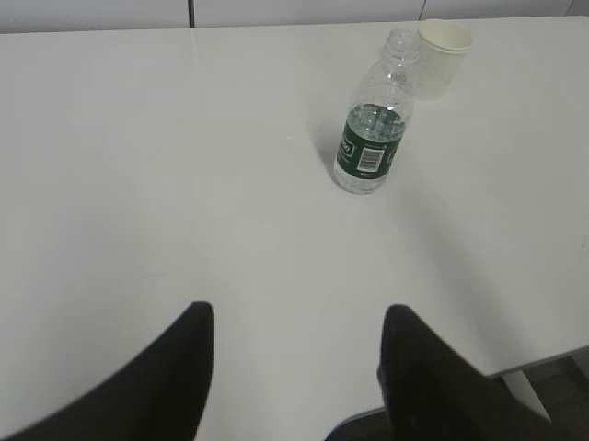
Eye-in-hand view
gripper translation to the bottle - 2.7 in right, 0.4 in up, 11.4 in forward.
